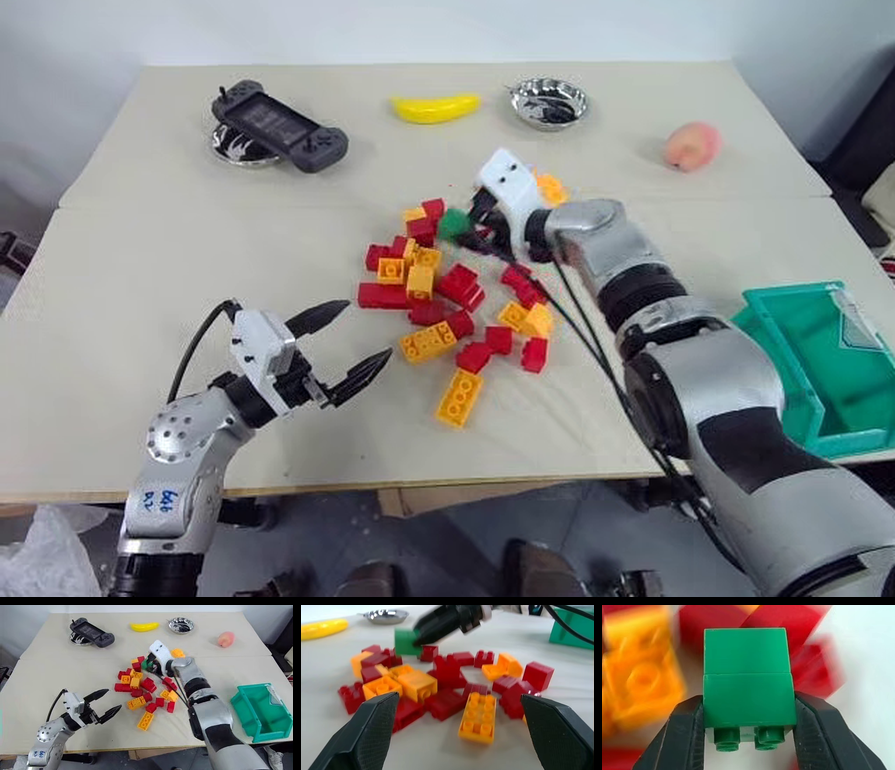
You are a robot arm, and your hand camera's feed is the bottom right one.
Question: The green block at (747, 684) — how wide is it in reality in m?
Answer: From the image, the width of the green block at (747, 684) is estimated at 0.031 meters.

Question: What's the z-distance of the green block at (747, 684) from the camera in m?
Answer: The depth of the green block at (747, 684) is 0.093 meters.

